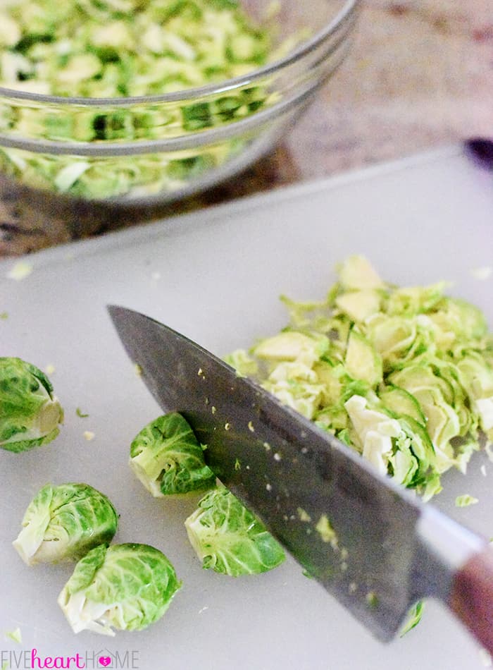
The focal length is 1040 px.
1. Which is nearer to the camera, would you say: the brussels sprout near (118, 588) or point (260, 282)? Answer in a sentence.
The brussels sprout near (118, 588) and point (260, 282) differ in depth, and the closer of them is the brussels sprout near (118, 588).
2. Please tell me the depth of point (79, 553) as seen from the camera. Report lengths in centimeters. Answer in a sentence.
Measured from the camera, point (79, 553) is 36.7 cm away.
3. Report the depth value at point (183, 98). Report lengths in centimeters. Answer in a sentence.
The distance from the camera to point (183, 98) is 39.1 cm.
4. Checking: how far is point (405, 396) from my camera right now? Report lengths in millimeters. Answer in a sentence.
Seen from the camera, point (405, 396) lies at a depth of 394 mm.
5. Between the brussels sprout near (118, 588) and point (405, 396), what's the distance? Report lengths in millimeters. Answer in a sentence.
The distance separating the brussels sprout near (118, 588) and point (405, 396) is roughly 129 mm.
